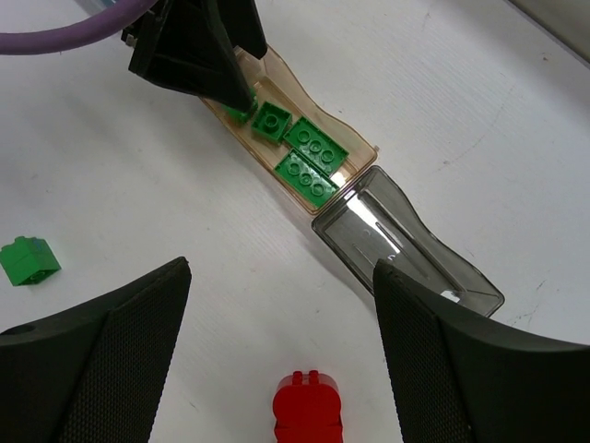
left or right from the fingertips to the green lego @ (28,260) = left
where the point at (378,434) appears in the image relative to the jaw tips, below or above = below
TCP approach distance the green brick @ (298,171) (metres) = 0.20
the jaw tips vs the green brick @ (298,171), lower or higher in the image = lower
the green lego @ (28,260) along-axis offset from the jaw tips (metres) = 0.12
